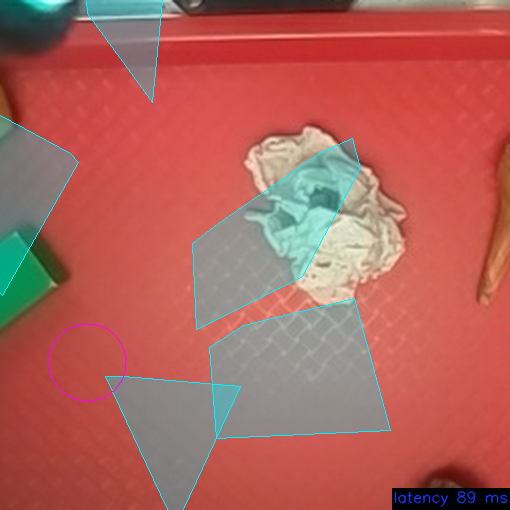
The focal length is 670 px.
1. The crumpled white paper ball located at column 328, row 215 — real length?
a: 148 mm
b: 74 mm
b
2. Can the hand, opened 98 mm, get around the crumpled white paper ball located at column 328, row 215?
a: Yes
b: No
a
